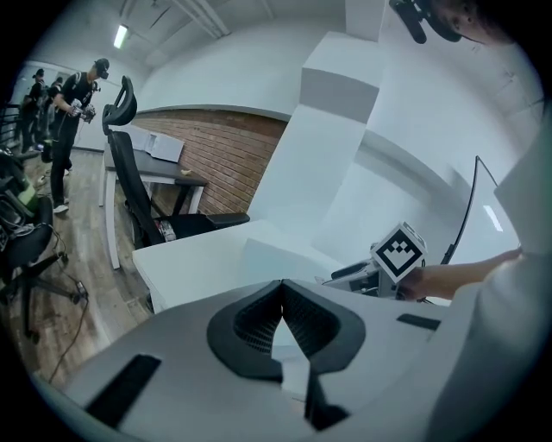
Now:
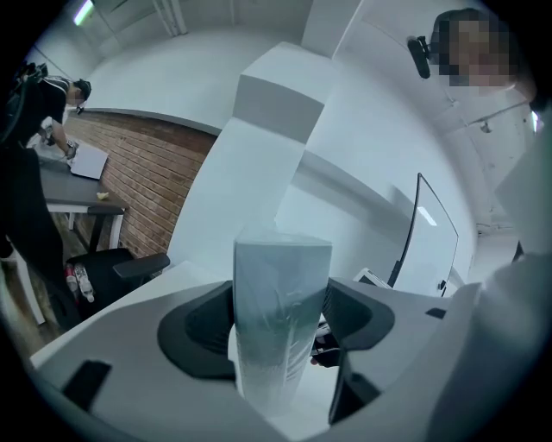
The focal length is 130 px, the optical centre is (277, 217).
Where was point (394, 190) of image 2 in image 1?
[453, 172]
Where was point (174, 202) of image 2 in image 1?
[250, 177]
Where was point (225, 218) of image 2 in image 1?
[298, 187]
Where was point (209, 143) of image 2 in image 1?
[280, 128]
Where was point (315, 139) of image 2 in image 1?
[374, 119]
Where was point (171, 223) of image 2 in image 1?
[247, 194]
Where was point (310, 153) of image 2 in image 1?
[371, 132]
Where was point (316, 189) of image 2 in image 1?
[377, 167]
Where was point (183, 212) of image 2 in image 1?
[262, 182]
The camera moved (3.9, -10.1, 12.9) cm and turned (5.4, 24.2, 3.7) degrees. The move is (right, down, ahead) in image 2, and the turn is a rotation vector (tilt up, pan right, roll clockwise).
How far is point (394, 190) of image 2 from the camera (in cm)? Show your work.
In image 1: (453, 172)
Lens distortion: too large to triangulate
Estimated depth ~ 67.0 cm
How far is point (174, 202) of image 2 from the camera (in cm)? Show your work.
In image 1: (250, 177)
Lens distortion: too large to triangulate
Estimated depth ~ 69.2 cm
